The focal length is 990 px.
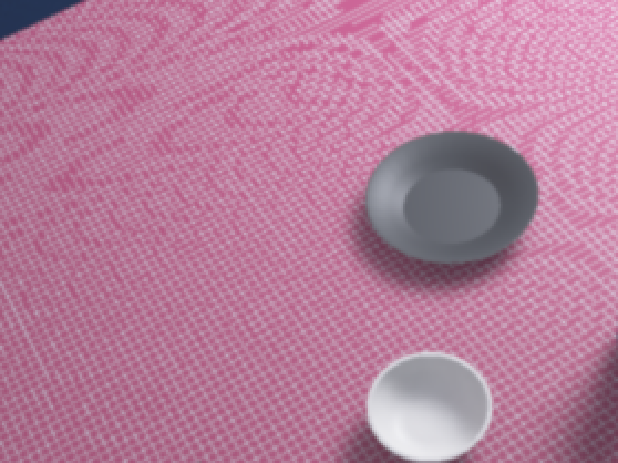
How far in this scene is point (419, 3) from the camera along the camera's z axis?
1.210m

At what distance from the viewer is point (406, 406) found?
0.869 metres

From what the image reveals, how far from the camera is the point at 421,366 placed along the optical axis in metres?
0.873

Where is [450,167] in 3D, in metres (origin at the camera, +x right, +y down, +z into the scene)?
(0.147, -0.065, 1.037)

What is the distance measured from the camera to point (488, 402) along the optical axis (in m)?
0.828

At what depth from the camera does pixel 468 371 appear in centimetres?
85.4

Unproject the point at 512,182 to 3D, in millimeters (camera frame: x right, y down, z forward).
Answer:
(205, -48, 1004)

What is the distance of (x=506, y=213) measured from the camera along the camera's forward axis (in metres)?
0.986

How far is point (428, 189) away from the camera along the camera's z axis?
3.358ft

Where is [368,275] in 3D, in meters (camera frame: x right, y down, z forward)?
(0.059, 0.044, 0.970)

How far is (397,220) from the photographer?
998 mm

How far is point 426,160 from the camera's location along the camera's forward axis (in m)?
1.040
